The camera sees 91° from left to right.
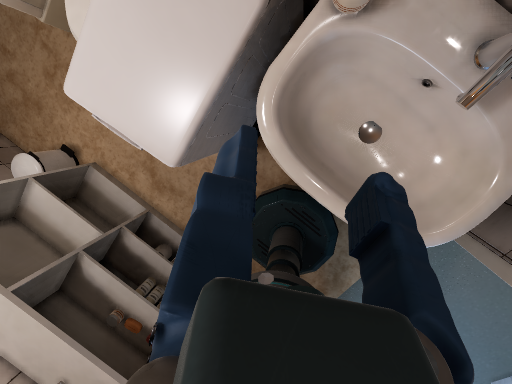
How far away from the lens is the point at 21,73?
160.9 cm

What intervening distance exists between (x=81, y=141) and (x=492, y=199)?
2033mm

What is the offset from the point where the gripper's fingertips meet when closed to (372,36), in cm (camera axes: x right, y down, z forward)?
(24.0, -29.3, 36.3)

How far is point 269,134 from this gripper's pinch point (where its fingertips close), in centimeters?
45.5

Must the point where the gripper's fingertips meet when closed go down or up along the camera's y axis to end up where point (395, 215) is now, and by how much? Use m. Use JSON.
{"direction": "down", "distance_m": 0.034}

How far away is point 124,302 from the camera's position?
1167 mm

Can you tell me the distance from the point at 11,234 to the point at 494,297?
264.0 centimetres

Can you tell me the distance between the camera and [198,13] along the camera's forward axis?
58.0 cm

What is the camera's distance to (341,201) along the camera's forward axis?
0.601 metres

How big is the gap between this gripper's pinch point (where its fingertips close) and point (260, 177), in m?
1.356

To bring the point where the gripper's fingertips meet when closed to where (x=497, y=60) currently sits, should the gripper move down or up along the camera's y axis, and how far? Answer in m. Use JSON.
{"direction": "up", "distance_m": 0.186}

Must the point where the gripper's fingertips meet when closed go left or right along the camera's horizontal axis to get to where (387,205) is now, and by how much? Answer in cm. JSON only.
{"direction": "right", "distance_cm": 6.7}

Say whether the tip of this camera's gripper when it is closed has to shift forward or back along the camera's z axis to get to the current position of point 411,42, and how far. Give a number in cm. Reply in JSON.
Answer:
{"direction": "forward", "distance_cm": 34.2}

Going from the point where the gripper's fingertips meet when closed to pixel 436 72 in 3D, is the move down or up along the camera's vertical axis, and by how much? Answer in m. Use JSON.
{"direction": "up", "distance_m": 0.216}

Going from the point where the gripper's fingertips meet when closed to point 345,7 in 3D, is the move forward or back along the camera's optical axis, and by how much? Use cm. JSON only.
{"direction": "forward", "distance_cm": 31.4}

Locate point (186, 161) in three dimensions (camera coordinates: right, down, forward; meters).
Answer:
(-0.208, -0.091, 0.753)

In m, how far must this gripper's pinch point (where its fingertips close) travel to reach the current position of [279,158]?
0.458

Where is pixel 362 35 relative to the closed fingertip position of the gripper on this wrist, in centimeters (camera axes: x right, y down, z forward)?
(22.2, -29.8, 36.8)

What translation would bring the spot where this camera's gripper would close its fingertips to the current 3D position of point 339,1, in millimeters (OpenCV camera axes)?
(155, -323, 308)

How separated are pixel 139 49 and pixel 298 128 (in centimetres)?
44.4
